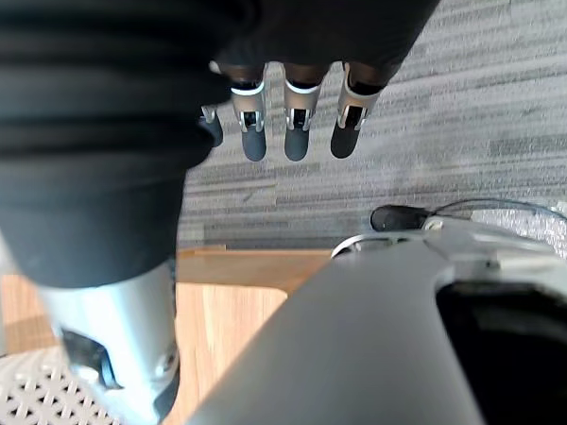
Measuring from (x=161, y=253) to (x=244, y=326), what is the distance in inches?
7.78

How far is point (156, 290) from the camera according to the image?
60 mm

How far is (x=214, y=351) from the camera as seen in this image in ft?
0.81

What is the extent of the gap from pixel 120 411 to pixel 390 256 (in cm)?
14.8

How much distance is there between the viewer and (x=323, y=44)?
0.08 metres

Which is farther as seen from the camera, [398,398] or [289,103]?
[289,103]

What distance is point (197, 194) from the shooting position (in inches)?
34.20

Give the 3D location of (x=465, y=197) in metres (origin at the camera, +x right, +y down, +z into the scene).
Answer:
(0.381, -0.030, 0.609)

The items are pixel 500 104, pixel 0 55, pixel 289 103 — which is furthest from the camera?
pixel 500 104

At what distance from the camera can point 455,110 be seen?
0.62m

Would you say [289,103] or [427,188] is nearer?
[289,103]

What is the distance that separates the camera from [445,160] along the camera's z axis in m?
0.62

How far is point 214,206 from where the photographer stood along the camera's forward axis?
843mm

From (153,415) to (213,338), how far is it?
0.20m

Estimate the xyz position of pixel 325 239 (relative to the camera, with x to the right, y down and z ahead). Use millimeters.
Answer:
(105, 68, 717)

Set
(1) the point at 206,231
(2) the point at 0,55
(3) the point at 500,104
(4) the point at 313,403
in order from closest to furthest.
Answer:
(2) the point at 0,55 → (4) the point at 313,403 → (3) the point at 500,104 → (1) the point at 206,231

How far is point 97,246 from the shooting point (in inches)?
1.98

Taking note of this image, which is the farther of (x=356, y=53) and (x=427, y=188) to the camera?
(x=427, y=188)

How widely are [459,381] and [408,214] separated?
57.8 cm

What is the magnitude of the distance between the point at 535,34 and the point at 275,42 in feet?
2.51

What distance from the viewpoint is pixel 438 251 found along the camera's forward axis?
184 millimetres

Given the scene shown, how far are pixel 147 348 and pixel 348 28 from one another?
0.09 meters

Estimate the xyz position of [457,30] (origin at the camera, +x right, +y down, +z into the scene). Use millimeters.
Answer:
(364, -380, 619)
